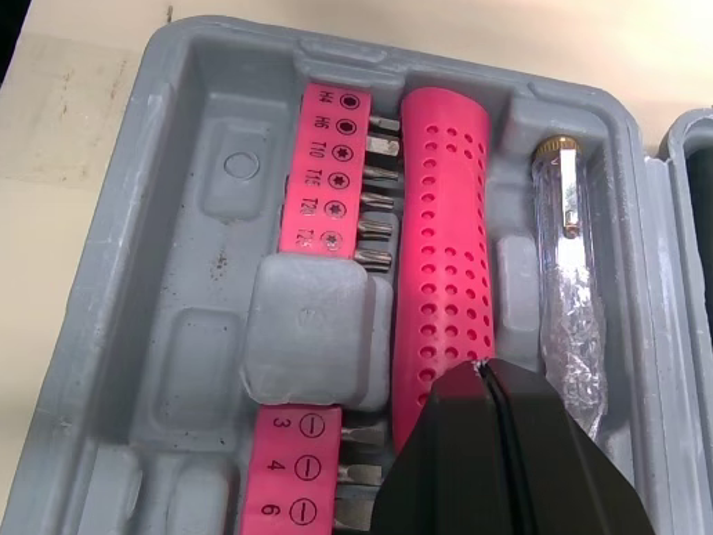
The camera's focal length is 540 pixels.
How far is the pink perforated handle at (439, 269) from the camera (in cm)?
12.2
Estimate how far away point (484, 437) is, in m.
0.070
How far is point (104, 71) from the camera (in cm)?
14.1
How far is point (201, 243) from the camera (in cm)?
12.5
